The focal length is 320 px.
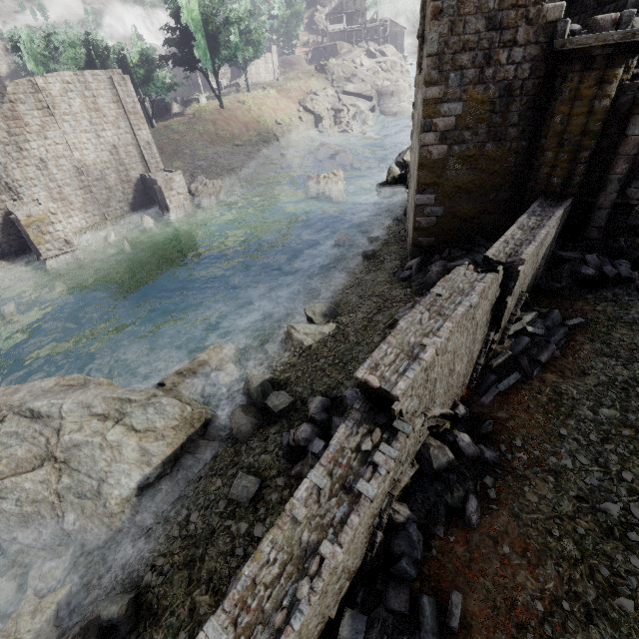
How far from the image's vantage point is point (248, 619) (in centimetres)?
385

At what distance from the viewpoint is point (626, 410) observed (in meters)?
6.86

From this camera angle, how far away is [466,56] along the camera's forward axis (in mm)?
9758

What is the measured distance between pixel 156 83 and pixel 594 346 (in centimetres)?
4958

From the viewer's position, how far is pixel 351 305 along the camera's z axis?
12938 millimetres

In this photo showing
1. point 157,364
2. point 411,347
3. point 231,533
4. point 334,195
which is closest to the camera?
point 411,347

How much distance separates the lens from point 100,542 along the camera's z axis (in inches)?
322

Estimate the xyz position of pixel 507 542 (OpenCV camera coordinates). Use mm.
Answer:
(3212, 3809, 5453)

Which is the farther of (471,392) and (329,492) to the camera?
(471,392)

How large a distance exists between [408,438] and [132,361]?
14477 millimetres

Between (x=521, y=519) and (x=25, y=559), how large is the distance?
12.2m

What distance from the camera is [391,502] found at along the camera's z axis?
5.39 m

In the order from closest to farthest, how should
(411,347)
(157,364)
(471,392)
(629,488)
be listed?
(411,347) → (629,488) → (471,392) → (157,364)

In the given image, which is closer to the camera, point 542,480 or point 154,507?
point 542,480

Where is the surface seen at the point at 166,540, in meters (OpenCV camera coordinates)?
(-3.58, 5.17, 7.47)

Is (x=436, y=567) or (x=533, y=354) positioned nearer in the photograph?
(x=436, y=567)

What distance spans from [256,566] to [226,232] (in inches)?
910

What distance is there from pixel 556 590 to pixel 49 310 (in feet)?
80.3

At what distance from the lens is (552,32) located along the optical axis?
29.9 ft

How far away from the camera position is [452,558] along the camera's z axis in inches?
215

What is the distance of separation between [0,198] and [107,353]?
50.5ft

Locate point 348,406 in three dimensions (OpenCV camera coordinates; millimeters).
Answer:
(747, 2215, 8102)

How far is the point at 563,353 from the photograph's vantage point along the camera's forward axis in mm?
8203
